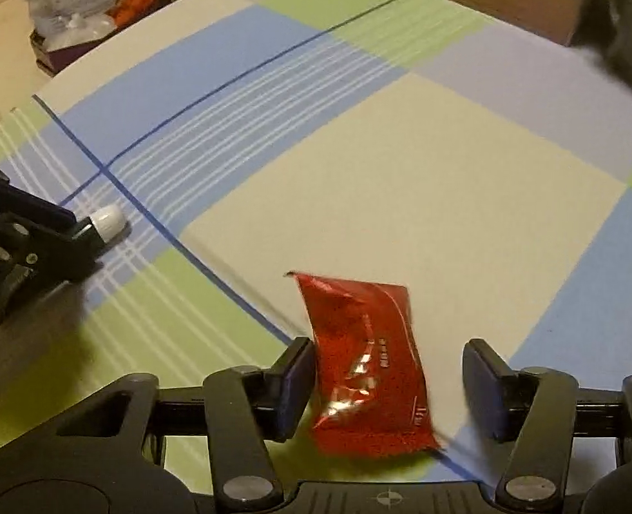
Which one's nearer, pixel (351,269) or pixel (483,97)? Pixel (351,269).
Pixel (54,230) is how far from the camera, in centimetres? 19.0 cm.
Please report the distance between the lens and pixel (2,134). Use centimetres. 27.3 cm.
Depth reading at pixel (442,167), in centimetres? 22.6 cm.
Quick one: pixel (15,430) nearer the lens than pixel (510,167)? Yes.
